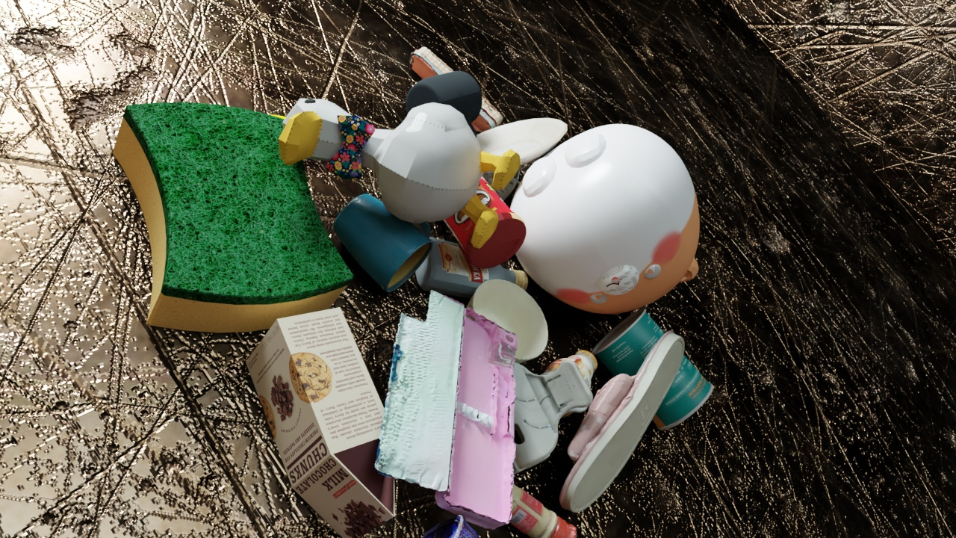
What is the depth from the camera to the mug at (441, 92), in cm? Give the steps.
Edge pixels: (409, 89), (481, 104)
Physical size across the view ≈ 11.4 cm
Apparent size = √((481 - 409)² + (104 - 89)²) = 74 px
Focal length ≈ 690 px
Depth = focal length · physical size / apparent size = 690 · 11.4 / 74 = 106.3 cm
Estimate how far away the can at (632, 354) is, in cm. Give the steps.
Edge pixels: (615, 326), (692, 414)
Physical size across the view ≈ 16.7 cm
Apparent size = √((692 - 615)² + (414 - 326)²) = 117 px
Depth = focal length · physical size / apparent size = 690 · 16.7 / 117 = 98.5 cm
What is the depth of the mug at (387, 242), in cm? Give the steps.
Edge pixels: (347, 202), (415, 270)
Physical size across the view ≈ 11.9 cm
Apparent size = √((415 - 347)² + (270 - 202)²) = 96 px
Depth = focal length · physical size / apparent size = 690 · 11.9 / 96 = 85.5 cm
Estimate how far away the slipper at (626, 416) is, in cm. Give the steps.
Edge pixels: (666, 332), (565, 509)
Physical size across the view ≈ 25.8 cm
Apparent size = √((666 - 565)² + (509 - 332)²) = 204 px
Depth = focal length · physical size / apparent size = 690 · 25.8 / 204 = 87.3 cm
